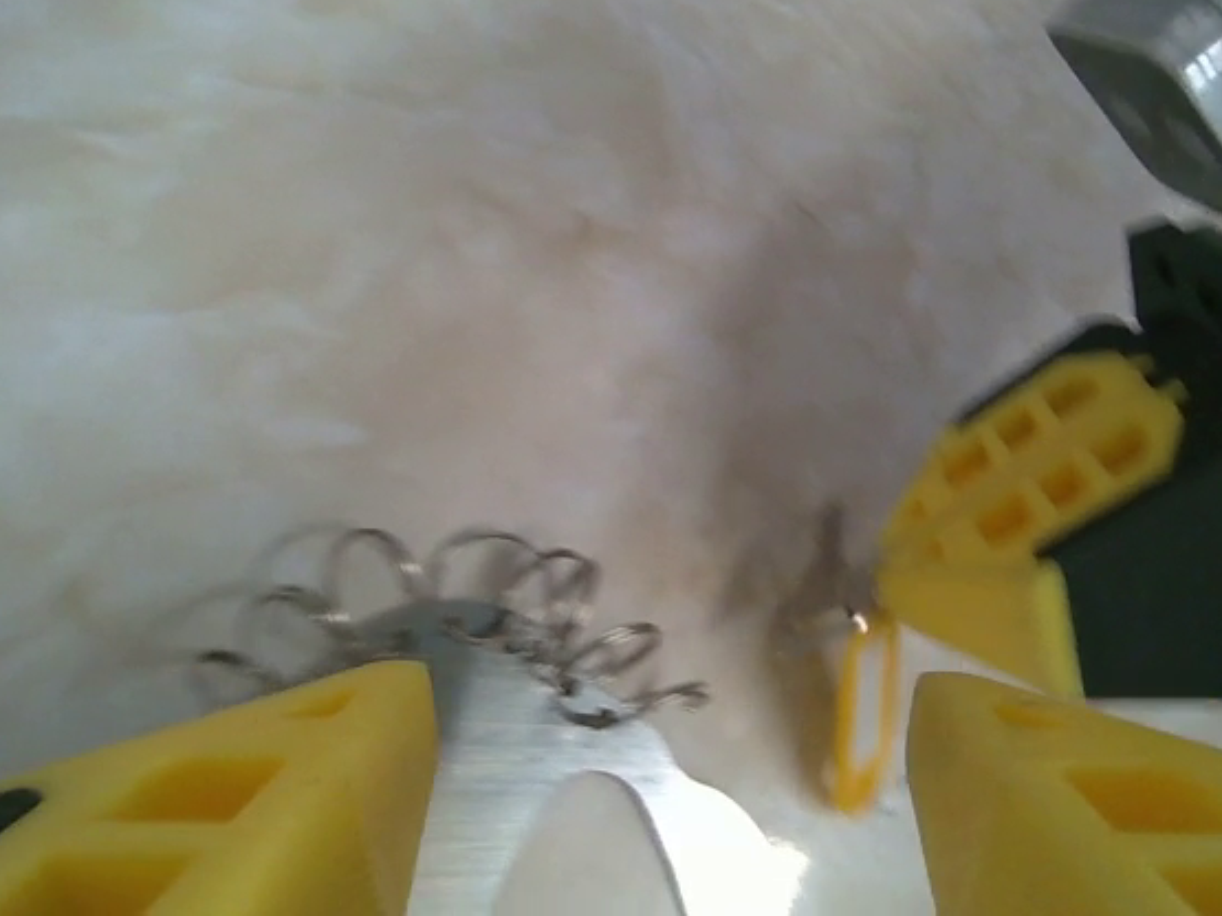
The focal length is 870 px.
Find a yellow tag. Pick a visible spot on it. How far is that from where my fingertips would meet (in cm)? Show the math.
Where the fingertips would meet: pixel (673, 711), depth ≈ 9.4 cm
Yellow tag: pixel (859, 778), depth ≈ 19.1 cm
Ahead = object depth − fingertip depth = 19.1 − 9.4 = 9.7 cm
Right of the fingertips ≈ 4.2 cm
Down from the fingertips ≈ 5.1 cm
Distance = √(ahead² + right² + down²) = √(9.7² + 4.2² + 5.1²) = 11.7 cm
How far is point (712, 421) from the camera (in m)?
0.22
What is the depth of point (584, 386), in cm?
20.3
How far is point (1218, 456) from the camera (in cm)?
13.4
